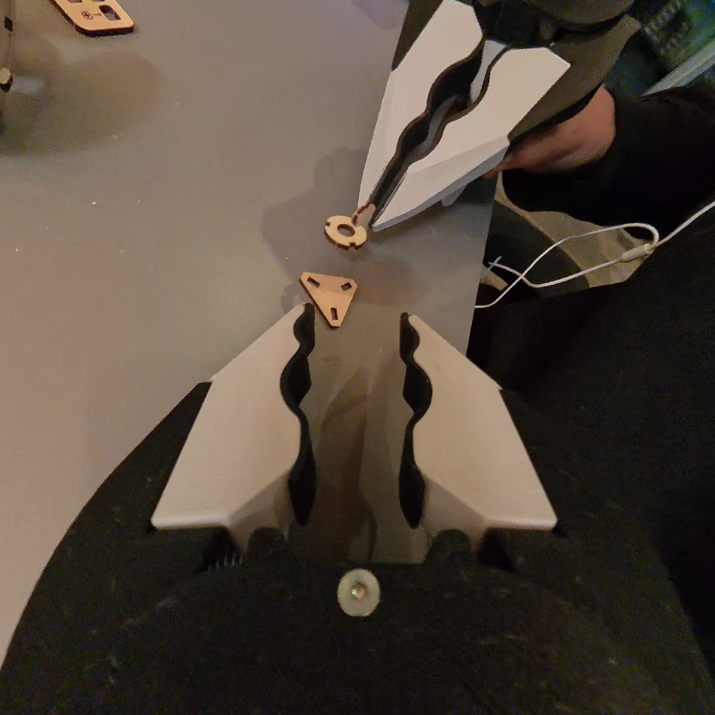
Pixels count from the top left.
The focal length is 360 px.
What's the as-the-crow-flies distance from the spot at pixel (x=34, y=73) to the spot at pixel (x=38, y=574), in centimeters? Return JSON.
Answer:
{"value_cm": 17.3}
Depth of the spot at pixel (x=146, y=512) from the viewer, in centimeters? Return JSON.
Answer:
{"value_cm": 6.6}
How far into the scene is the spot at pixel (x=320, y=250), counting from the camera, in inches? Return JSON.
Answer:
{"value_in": 7.0}
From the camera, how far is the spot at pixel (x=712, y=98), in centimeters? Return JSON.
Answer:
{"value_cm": 23.9}
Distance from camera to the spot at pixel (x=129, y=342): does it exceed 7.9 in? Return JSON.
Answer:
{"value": false}
